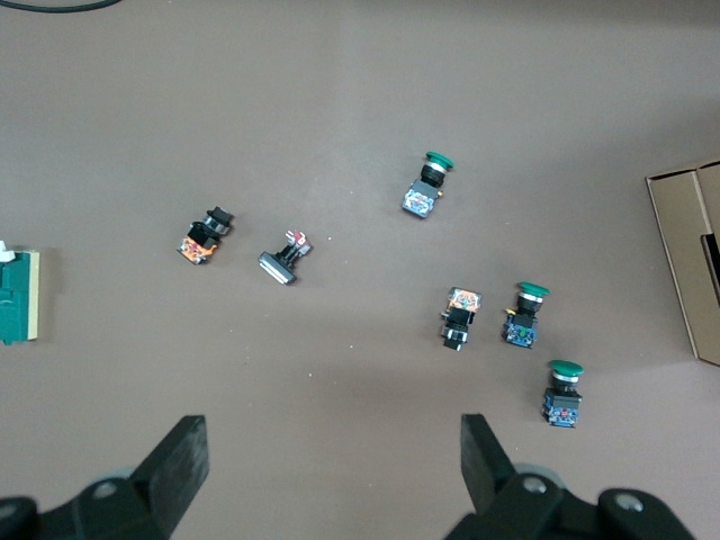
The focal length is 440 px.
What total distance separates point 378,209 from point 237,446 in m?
0.375

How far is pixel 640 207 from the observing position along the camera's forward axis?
1.797 ft

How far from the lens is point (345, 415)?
585 millimetres

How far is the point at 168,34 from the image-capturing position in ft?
1.877

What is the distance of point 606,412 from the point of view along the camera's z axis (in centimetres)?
56.3

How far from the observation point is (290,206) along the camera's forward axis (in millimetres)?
574

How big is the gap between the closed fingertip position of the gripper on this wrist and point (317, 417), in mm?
448

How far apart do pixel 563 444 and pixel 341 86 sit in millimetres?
552

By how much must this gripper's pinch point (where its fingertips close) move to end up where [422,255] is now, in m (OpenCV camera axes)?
(0.088, -0.080, 0.403)

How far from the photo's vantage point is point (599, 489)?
569 millimetres

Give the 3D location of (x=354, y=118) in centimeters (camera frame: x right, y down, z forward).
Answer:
(-1.0, -19.8, 56.3)

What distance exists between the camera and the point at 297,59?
22.19 inches

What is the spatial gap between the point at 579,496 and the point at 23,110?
0.912 metres

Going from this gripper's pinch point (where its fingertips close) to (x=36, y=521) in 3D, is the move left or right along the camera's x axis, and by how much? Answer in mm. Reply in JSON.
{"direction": "left", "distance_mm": 65}

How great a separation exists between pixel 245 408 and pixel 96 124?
1.430ft

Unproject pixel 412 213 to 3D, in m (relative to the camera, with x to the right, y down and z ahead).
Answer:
(0.064, -0.076, 0.565)

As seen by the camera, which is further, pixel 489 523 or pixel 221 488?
pixel 221 488

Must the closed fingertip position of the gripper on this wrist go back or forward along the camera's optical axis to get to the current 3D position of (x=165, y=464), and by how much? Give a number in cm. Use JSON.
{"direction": "back", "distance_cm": 4.4}

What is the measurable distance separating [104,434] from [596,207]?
73.3cm

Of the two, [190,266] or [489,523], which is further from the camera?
[190,266]

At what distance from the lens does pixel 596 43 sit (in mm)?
541

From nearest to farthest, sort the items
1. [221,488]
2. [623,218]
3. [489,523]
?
[489,523]
[623,218]
[221,488]

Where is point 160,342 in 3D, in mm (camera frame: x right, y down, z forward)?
(-277, 97, 594)

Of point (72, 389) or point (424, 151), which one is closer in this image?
point (424, 151)

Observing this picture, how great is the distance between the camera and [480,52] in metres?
0.550

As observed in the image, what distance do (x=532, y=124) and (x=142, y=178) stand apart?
51.8cm

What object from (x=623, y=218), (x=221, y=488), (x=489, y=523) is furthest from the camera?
(x=221, y=488)
